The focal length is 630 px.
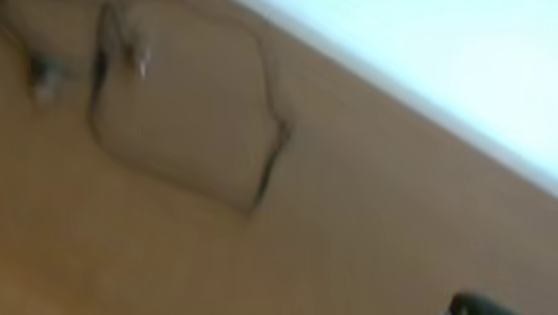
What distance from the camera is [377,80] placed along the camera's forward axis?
66.4 cm

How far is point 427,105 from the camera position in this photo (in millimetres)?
687

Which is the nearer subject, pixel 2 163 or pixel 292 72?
pixel 2 163

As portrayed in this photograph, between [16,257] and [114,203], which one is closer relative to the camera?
[16,257]

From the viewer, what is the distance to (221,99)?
0.490 meters

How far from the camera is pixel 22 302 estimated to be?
29.0 centimetres

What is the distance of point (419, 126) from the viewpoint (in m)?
0.648

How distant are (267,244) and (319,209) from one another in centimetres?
6.8

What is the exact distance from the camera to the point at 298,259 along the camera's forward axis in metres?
0.424

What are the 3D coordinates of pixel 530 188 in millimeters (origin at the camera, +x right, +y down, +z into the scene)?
(243, 28, 688)

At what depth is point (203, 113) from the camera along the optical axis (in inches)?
18.42

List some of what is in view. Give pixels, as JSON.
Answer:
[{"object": "cables", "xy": [112, 80]}]

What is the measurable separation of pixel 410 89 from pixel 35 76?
0.418m

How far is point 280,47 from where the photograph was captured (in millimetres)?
598

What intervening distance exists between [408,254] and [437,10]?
27.4 cm

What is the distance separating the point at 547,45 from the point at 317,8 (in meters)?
0.222

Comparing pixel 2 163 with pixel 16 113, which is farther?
pixel 16 113

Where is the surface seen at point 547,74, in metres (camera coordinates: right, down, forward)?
(0.263, -0.086, 0.684)
